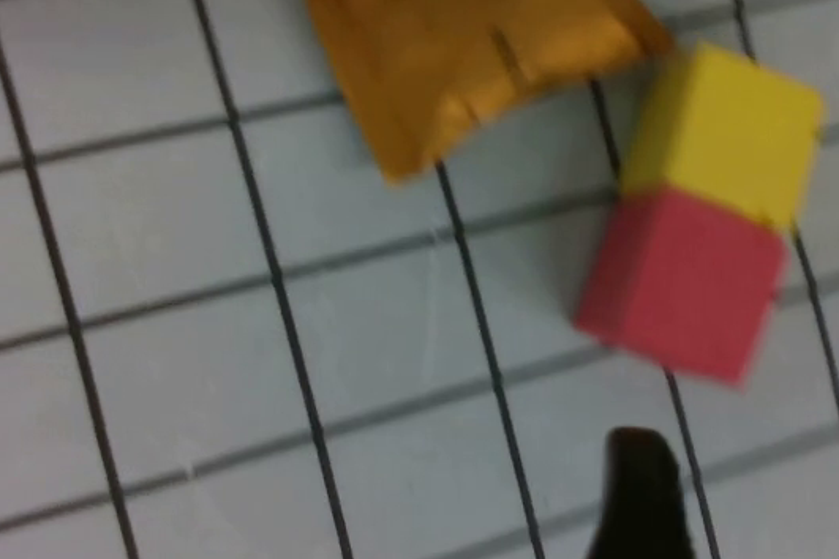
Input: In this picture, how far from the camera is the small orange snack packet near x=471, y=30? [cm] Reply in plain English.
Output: Looking through the camera, the small orange snack packet near x=471, y=30 is about 24.7 centimeters away.
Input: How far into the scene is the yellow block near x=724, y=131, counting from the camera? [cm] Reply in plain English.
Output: Along the camera's viewing axis, the yellow block near x=724, y=131 is 24.0 centimeters out.
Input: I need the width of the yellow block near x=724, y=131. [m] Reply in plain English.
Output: The estimated width of the yellow block near x=724, y=131 is 0.047 meters.
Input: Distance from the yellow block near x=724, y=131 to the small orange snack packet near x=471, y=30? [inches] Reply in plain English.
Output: The real-world distance between the small orange snack packet near x=471, y=30 and the yellow block near x=724, y=131 is approximately 2.7 inches.
